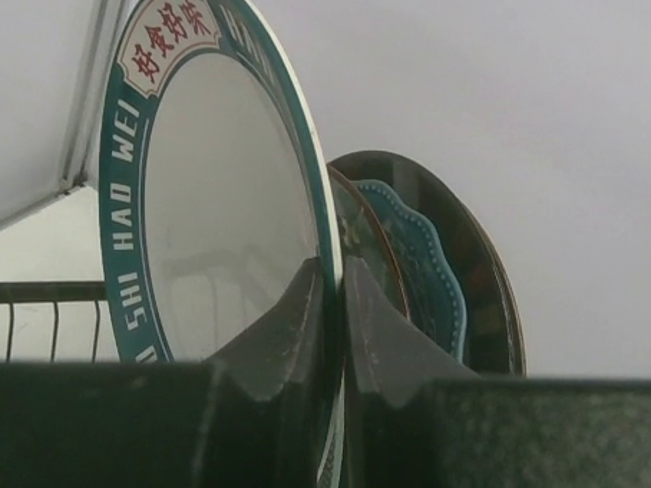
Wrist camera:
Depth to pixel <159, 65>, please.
22.8 centimetres
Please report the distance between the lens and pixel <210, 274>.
23.4 centimetres
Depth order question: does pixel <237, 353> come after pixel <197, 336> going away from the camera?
no
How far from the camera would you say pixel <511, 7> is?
54.7 centimetres
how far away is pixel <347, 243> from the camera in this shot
26.3 centimetres
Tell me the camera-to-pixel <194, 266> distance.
24.4 centimetres
